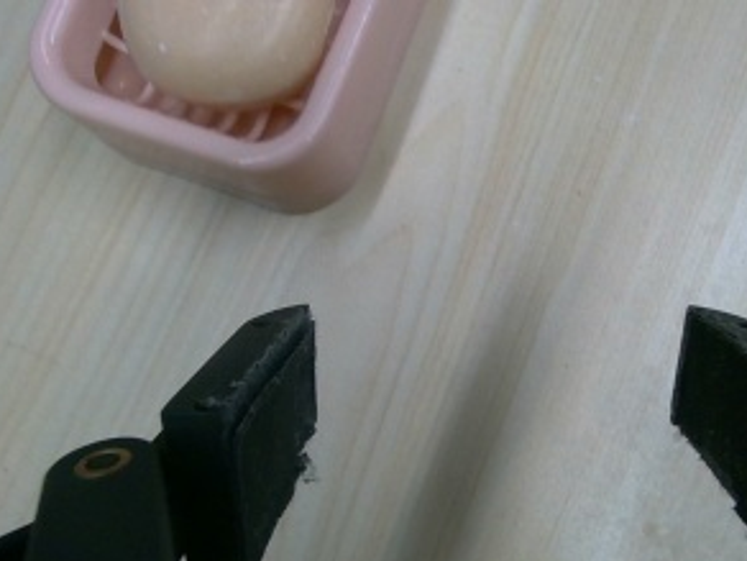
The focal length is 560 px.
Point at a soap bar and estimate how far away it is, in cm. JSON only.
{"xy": [226, 52], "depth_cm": 13.3}
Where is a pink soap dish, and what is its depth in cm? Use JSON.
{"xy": [280, 154], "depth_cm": 13.7}
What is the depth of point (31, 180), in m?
0.173
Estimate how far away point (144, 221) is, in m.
0.170
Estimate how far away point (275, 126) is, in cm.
15.4
